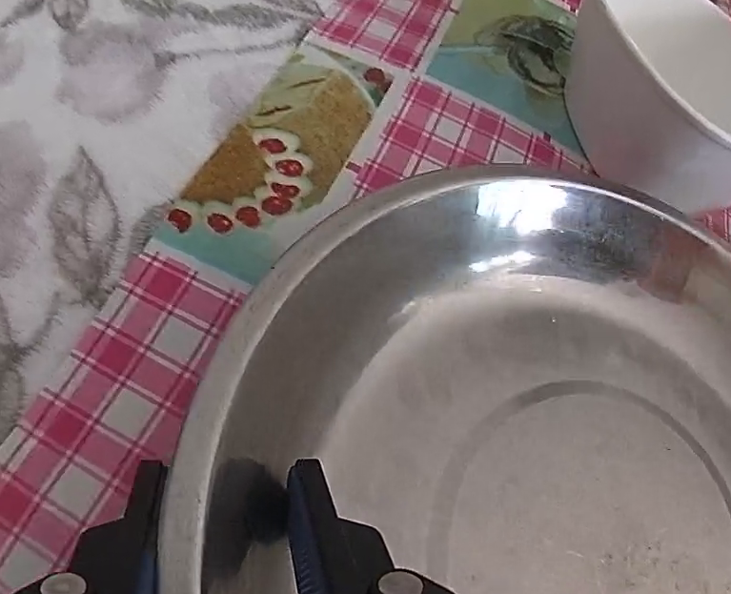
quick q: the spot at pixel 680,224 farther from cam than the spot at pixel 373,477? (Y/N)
Y

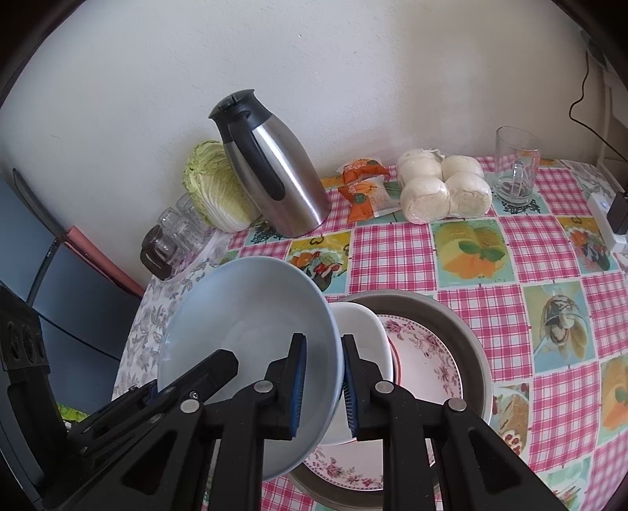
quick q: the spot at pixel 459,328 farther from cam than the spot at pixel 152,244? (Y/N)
N

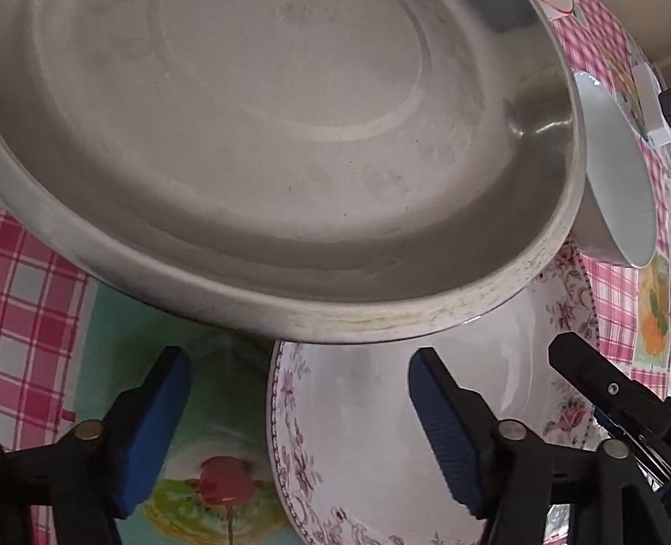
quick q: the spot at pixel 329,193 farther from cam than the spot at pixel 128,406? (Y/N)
Y

